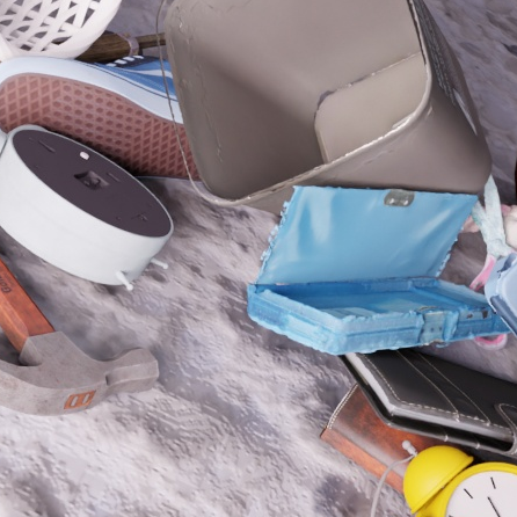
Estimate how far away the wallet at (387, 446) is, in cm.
73.7
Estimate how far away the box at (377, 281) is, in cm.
80.1
